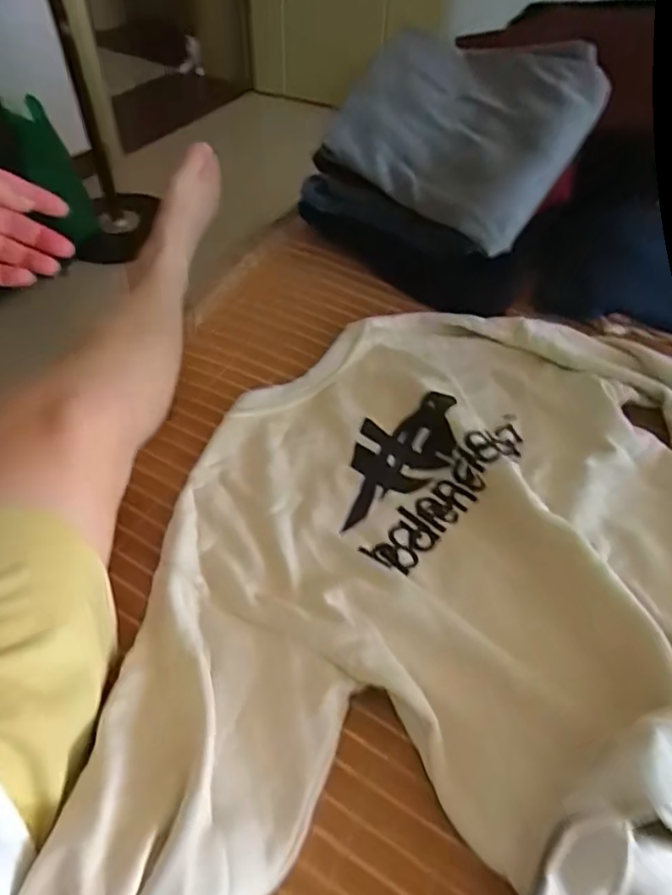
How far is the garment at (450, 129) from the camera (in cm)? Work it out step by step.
Edge pixels: (583, 41), (457, 232)
True span: about 27.2 cm
Span in pixels = sqrt((583 - 457)^2 + (232 - 41)^2) = 229 px
Focal length: about 590 px
Depth = focal length * true span / span in pixels = 590 * 27.2 / 229 = 70.1 cm
